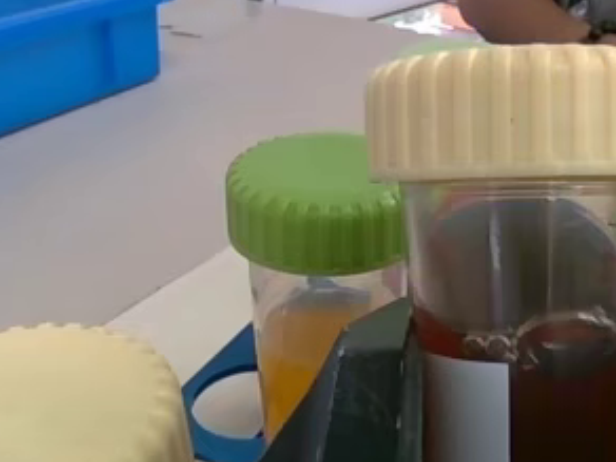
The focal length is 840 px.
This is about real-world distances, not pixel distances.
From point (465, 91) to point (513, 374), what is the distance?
0.085 feet

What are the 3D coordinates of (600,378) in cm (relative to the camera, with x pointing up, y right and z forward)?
(-1.4, 2.7, 7.4)

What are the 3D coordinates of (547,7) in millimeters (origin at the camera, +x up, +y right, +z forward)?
(247, 262, 902)

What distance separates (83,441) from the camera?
89mm

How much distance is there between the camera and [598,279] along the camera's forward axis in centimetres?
7.4

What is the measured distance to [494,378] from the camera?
7.6cm

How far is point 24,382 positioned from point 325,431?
0.04m

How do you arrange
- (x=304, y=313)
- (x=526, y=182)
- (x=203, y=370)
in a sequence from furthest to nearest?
1. (x=203, y=370)
2. (x=304, y=313)
3. (x=526, y=182)

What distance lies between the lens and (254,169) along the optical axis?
0.476ft

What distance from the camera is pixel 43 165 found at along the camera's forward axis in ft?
1.45

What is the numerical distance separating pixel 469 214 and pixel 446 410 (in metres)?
0.02

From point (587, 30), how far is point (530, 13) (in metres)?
0.07

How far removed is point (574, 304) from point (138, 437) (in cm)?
4.7

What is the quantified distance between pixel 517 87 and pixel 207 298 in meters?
0.26

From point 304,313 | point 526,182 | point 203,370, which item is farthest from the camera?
point 203,370

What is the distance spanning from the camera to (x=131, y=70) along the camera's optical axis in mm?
526

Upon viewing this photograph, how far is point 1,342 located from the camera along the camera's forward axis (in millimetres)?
104

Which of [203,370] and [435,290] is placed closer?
[435,290]

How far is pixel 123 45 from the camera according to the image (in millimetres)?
508

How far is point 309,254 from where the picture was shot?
136 millimetres

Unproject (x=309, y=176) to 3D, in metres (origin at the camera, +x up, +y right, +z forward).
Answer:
(0.009, 0.001, 0.142)
